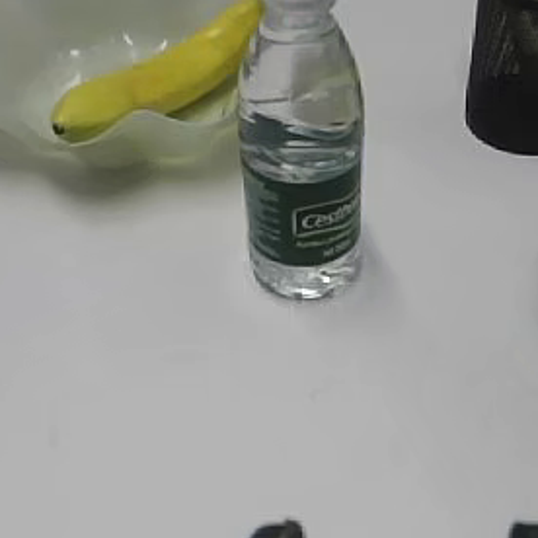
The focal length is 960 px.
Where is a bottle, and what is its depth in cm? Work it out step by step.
Position in the image: (301, 112)
Edges: (240, 119), (361, 119)
Apparent size = 361 - 240 = 121 px
True size ≈ 5.4 cm
Depth = focal length × true size / apparent size = 960 × 5.4 / 121 = 42.8 cm
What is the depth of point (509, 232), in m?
0.540
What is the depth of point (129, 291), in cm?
49.8
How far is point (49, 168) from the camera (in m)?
0.562
